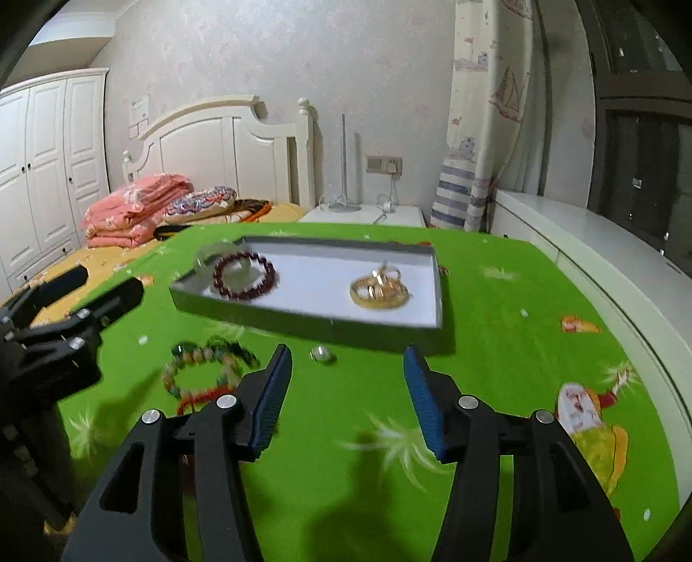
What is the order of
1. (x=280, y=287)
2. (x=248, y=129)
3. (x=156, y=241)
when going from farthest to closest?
(x=248, y=129) > (x=156, y=241) > (x=280, y=287)

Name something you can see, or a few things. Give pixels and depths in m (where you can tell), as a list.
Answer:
- pale jade bangle (216, 255)
- table (519, 346): 0.210 m
- multicoloured bead bracelet (197, 372)
- white window ledge (606, 251)
- dark red bead bracelet (245, 277)
- grey jewelry box (303, 324): 0.225 m

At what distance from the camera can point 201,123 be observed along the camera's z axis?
1.155 metres

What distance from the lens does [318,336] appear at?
0.227 metres

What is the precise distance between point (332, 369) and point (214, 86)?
5.517 ft

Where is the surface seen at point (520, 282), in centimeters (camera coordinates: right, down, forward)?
(23.8, -0.5, 31.4)

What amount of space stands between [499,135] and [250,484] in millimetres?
856

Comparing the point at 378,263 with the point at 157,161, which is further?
the point at 157,161

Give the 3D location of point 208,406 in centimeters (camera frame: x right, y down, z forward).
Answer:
(-4.4, 3.8, 7.0)

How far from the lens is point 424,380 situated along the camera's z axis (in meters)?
0.091

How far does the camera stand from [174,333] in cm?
23.9

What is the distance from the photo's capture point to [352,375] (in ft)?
0.652

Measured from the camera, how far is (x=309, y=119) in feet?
3.572

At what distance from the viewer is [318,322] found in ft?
0.714

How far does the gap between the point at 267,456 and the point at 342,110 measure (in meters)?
1.346

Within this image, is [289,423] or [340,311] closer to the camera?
[289,423]

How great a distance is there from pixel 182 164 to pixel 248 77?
67.3cm

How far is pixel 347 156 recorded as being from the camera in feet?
3.947
